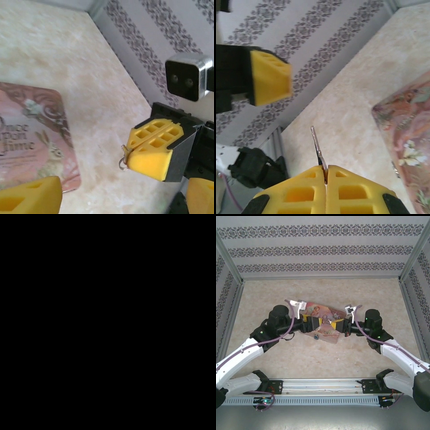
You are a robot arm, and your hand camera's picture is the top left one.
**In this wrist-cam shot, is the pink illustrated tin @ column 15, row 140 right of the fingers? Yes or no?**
no

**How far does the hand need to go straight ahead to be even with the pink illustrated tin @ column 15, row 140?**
14.6 cm

